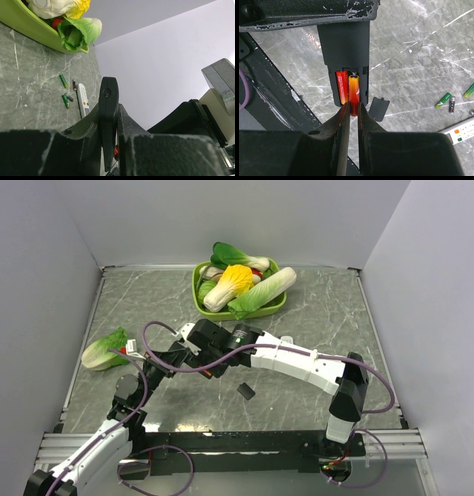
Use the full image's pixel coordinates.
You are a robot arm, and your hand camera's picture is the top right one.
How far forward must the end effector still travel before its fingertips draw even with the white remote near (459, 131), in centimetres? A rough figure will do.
approx. 6 centimetres

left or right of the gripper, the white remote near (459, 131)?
right

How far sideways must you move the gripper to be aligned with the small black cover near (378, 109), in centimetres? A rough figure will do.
5 centimetres right

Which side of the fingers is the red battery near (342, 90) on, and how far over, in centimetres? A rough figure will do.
1 centimetre left

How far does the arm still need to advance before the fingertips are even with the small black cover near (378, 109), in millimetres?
approx. 94 millimetres

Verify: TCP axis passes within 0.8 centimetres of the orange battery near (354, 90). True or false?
false

